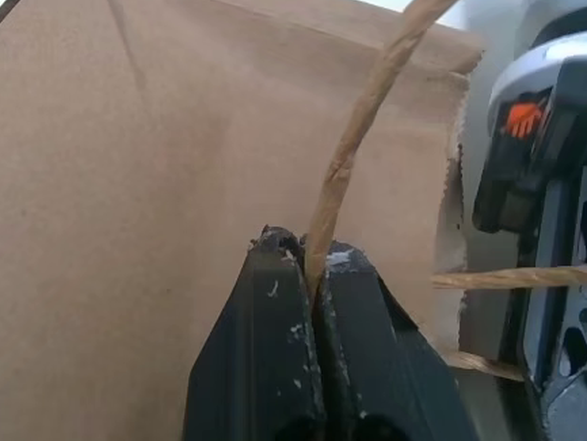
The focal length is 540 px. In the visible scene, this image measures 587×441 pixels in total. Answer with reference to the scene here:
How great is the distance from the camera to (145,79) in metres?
0.140

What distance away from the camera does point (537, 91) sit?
14.9 cm

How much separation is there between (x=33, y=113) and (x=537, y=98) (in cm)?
13.1

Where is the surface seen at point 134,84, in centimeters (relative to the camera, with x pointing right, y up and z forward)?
(-4.2, 3.6, 13.8)

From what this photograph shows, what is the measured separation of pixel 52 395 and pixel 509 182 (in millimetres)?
126

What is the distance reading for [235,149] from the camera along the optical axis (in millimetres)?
137

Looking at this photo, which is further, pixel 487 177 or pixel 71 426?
pixel 487 177

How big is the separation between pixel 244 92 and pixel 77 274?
0.232 feet

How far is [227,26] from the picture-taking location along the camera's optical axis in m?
0.158

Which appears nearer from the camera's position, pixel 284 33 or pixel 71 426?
pixel 71 426

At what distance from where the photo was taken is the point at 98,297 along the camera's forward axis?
0.343 feet

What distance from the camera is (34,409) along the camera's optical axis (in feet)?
0.299

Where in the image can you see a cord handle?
(361, 107)

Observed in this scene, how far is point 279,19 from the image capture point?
0.159m

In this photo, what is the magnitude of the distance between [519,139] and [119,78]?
0.359ft

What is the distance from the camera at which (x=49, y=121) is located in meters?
0.124

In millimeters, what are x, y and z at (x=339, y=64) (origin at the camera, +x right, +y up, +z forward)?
(13, 45, 156)

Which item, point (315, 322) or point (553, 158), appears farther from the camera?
point (553, 158)
